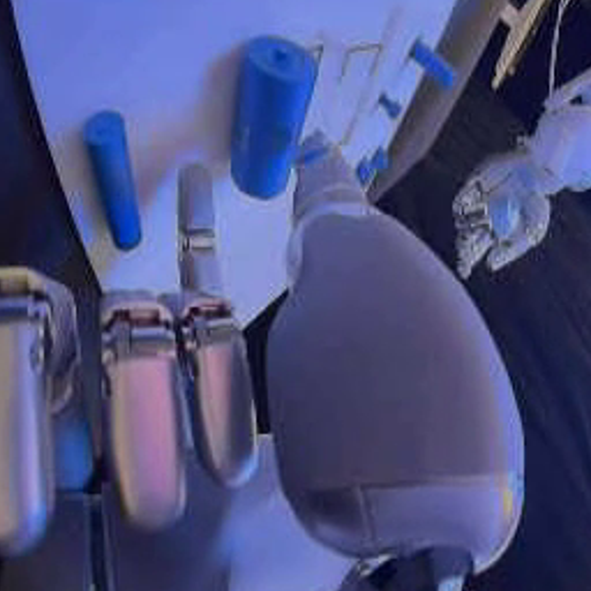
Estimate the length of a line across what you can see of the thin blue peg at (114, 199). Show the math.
Real span ≈ 4.9 cm
Endpoints: (100, 111), (123, 250)
Apparent span = √((123 - 100)² + (250 - 111)²) = 141 px
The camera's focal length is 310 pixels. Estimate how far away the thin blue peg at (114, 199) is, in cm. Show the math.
Depth = focal length × real span / apparent span = 310 × 4.9 / 141 = 10.8 cm
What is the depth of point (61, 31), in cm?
7.0
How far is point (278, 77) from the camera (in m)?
0.11
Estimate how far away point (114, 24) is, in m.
0.08
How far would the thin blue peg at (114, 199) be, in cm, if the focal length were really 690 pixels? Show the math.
Depth = focal length × real span / apparent span = 690 × 4.9 / 141 = 24.0 cm
